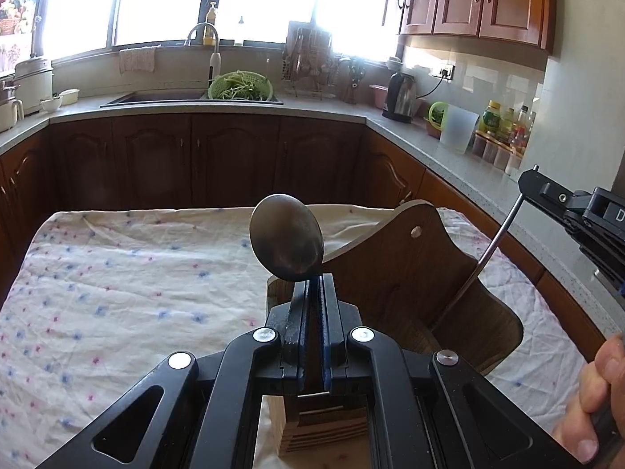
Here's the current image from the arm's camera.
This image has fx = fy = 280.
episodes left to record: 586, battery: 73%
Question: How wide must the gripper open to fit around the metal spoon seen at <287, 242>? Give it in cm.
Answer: 2.8

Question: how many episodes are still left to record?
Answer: 586 episodes

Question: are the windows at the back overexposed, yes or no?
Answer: yes

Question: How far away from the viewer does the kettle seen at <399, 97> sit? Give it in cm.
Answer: 113.9

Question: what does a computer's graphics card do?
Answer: it handles the work of drawing images and video for the screen.

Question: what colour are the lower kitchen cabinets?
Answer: dark reddish brown

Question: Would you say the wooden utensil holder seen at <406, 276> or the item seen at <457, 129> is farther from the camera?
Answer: item seen at <457, 129>

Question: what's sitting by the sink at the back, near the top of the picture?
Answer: it's a green basket with leafy greens in it.

